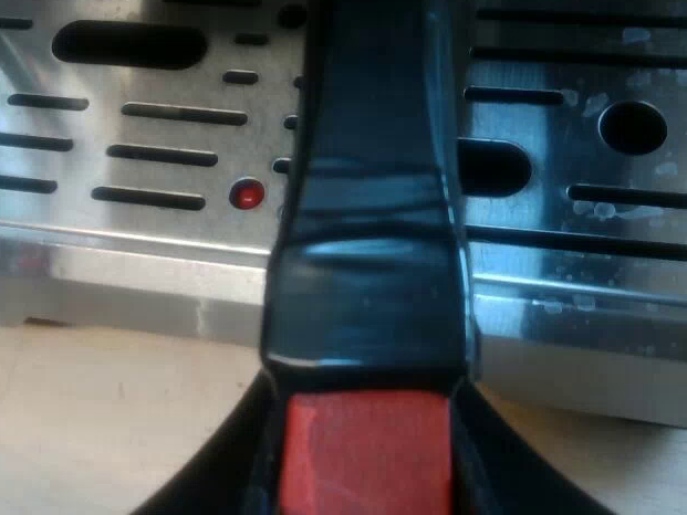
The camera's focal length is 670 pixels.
The camera's distance to the spot at column 208, row 286 is greater than its distance to the handle @ column 370, row 192 by 0.099 m.
Seen from the camera, the small red button @ column 247, row 196 lies at a depth of 0.215 m.
The small red button @ column 247, row 196 and the drip tray @ column 574, row 248 sit about 0.100 m from each other.
Between the drip tray @ column 574, row 248 and the spot at column 669, row 438, the one lying at greater depth is the spot at column 669, row 438.
The Euclidean distance from the spot at column 432, row 487 to the handle @ column 370, row 192 measures 0.046 m.
